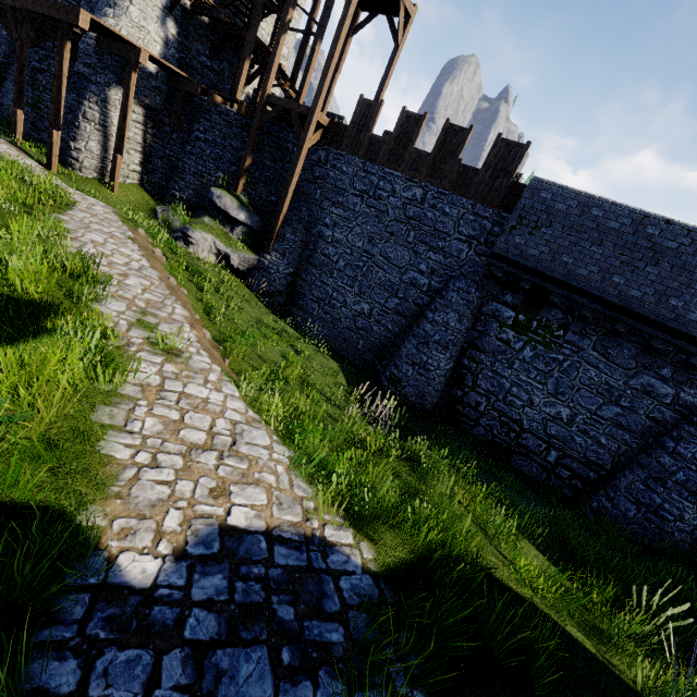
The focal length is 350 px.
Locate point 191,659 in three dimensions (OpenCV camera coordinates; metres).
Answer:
(-1.11, 2.19, 2.45)

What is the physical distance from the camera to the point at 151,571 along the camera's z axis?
2.82 meters

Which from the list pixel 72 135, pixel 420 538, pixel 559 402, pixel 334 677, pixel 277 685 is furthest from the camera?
pixel 72 135

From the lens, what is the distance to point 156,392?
4.83 meters

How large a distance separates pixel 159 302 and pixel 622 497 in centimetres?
1347

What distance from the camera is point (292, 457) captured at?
4.75m

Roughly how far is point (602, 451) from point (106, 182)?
23723 millimetres

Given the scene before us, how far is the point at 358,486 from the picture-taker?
4645mm

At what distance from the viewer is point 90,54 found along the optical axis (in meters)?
16.0

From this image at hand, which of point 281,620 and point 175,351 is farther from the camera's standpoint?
point 175,351

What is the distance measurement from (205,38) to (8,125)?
12672 millimetres

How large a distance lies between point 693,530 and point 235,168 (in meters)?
21.3

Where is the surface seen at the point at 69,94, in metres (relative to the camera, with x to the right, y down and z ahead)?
(-14.00, -12.75, 17.47)

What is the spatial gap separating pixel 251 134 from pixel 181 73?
4.25 meters

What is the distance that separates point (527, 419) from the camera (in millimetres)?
12523

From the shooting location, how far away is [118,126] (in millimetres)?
15633

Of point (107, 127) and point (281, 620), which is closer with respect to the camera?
point (281, 620)

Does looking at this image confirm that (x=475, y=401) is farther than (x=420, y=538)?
Yes

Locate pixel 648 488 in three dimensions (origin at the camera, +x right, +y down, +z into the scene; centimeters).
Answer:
(850, 397, 988)

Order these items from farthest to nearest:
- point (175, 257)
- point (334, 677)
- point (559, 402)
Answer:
point (175, 257)
point (559, 402)
point (334, 677)

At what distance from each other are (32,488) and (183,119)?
20.3 m

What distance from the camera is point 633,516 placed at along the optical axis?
985 centimetres

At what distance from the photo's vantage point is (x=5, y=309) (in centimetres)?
472
